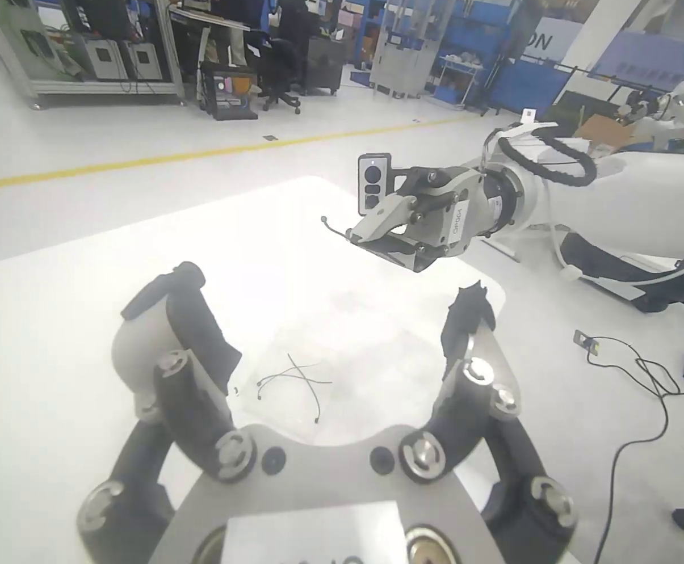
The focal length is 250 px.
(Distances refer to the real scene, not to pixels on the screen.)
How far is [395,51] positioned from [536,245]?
4429 mm

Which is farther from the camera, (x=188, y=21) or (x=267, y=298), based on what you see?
(x=188, y=21)

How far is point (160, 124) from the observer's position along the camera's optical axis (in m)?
2.229

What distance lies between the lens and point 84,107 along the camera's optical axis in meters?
2.134

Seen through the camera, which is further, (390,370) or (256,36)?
(256,36)

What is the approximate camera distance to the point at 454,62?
4699mm

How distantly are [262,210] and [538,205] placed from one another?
49.9 cm

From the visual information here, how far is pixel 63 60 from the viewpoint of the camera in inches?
78.65

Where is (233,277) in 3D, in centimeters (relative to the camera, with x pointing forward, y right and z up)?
(42.3, -18.6, 0.7)

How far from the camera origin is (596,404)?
46.58 inches

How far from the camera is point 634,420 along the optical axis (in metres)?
1.168

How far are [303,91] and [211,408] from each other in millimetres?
4787

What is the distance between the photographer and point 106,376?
0.942 ft

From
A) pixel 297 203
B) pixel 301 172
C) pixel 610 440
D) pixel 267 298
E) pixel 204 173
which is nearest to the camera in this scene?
pixel 267 298

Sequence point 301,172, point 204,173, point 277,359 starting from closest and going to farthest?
point 277,359, point 204,173, point 301,172

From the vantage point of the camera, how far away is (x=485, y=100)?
494.7 cm

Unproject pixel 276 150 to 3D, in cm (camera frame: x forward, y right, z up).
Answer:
(240.0, -63.2, 126.5)

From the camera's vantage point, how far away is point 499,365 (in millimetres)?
87

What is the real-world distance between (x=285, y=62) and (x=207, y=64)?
1356 mm

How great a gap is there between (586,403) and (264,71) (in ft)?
13.783

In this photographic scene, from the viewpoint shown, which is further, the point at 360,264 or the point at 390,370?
the point at 360,264

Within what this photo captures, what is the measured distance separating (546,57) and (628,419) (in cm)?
611.3

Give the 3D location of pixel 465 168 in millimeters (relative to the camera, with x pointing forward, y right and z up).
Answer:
(219, 105, 97)
